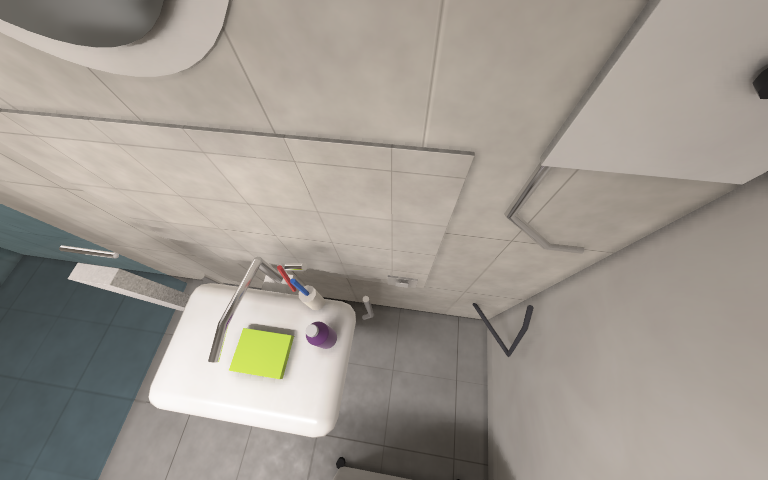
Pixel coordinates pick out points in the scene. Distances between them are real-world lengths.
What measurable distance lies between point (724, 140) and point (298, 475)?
6.939 ft

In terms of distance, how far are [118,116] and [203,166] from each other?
0.173 m

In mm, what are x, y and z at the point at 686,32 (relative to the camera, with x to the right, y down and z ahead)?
(332, -228, 306)

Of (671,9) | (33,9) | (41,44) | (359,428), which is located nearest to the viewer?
(671,9)

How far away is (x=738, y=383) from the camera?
1.586 ft

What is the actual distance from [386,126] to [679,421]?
840 millimetres

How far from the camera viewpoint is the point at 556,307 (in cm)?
107.3

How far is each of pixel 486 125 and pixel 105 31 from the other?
0.587 m

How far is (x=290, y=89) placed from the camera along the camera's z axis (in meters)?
0.469

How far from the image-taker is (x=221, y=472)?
1583 millimetres

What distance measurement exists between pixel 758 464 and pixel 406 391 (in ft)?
4.863

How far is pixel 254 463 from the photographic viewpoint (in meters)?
1.596

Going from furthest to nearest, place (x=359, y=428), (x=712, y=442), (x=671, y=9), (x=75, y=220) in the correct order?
(x=359, y=428) → (x=75, y=220) → (x=712, y=442) → (x=671, y=9)

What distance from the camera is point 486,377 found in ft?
5.742

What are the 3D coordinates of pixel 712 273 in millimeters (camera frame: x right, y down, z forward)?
(642, 65, 545)

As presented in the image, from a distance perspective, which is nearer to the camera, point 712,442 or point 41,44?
point 41,44

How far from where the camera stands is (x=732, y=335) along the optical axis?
0.500 meters

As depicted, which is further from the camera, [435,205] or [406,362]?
[406,362]

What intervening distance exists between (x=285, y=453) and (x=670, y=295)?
1917 millimetres

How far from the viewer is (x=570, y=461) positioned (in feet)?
2.914

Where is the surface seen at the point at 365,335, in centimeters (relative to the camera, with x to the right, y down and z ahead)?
(-12.4, 64.3, 187.6)

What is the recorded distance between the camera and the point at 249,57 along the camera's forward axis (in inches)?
16.85

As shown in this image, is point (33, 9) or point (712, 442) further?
point (712, 442)
